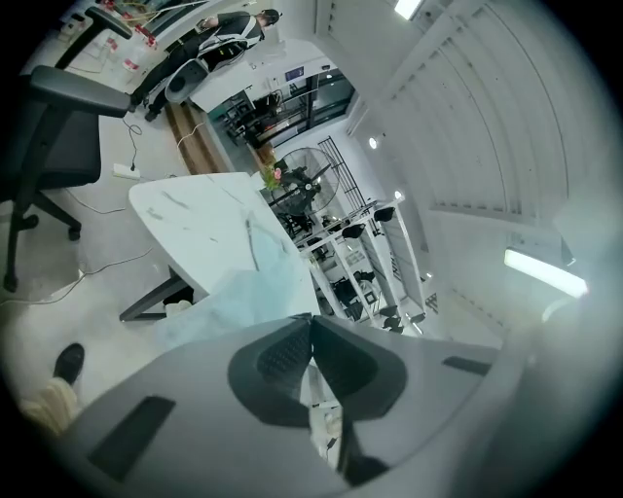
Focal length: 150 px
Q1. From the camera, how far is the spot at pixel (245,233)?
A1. About 38.9 centimetres

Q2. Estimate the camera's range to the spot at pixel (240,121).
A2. About 278.0 centimetres

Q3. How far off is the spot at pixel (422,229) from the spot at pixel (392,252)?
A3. About 114.8 centimetres

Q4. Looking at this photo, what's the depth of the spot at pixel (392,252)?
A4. About 191.6 centimetres

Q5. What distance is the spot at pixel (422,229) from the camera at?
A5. About 238.4 centimetres

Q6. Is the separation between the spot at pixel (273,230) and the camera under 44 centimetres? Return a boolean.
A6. False

